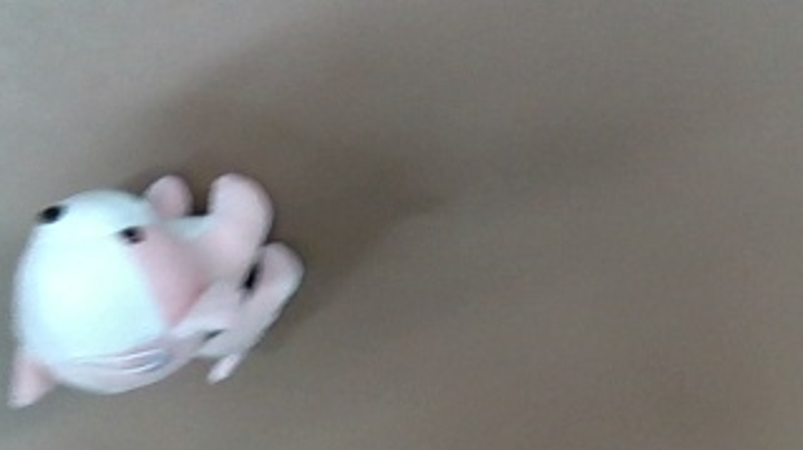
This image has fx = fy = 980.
The real-world length of the toy seen at <132, 287> comes to approximately 7.1 inches.
The toy seen at <132, 287> measures 4.1 inches across.
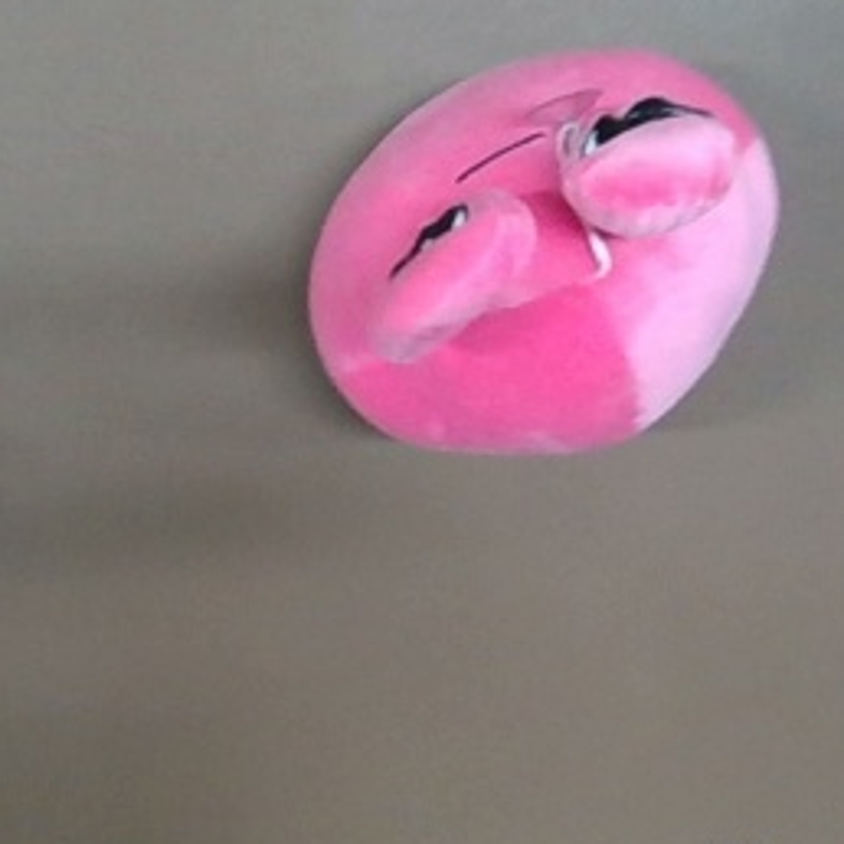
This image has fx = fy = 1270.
The pink toy seen at <541, 253> measures 6.8 inches across.
